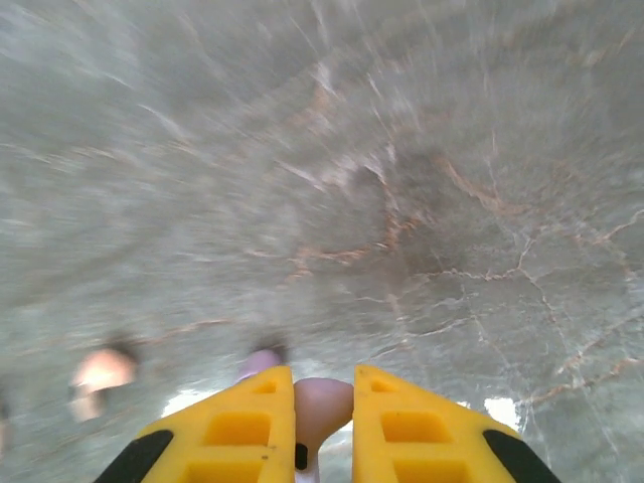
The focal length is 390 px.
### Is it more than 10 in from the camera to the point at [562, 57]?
No.

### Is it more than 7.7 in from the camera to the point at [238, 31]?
No.

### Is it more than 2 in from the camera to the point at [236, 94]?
Yes.

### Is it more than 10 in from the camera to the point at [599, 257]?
No.

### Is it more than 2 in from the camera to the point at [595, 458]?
Yes.

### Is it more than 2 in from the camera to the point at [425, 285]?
Yes.

